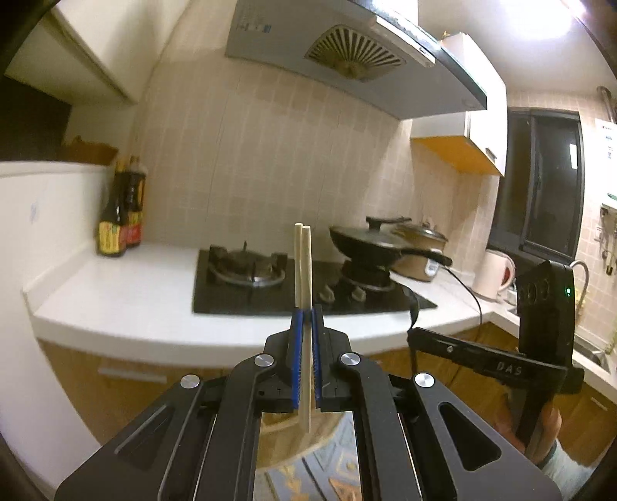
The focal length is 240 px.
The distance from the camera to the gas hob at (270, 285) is 23.8 inches.
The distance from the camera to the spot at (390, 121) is 39.1 inches.
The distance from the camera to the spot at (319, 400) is 2.6 inches.
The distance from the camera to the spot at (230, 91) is 27.5 inches.
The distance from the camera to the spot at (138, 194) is 23.3 inches.
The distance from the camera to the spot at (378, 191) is 42.6 inches.
